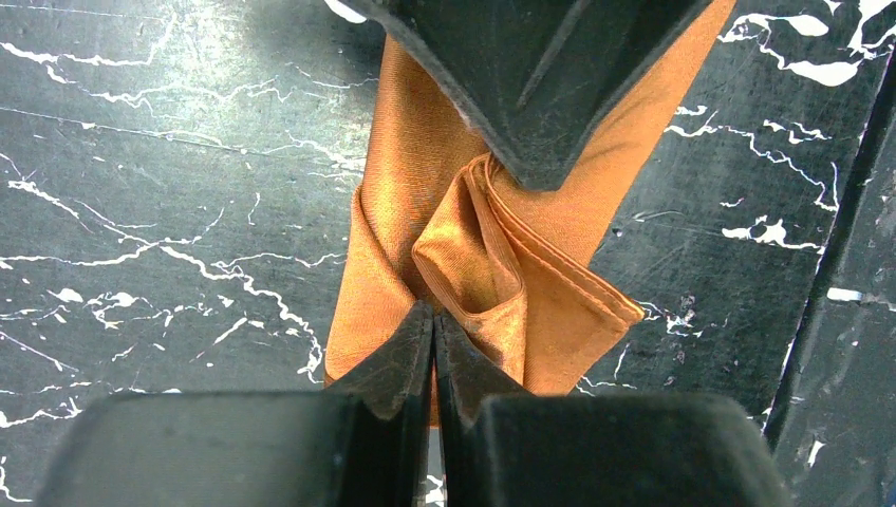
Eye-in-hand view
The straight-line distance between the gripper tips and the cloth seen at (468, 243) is 1.1 in.
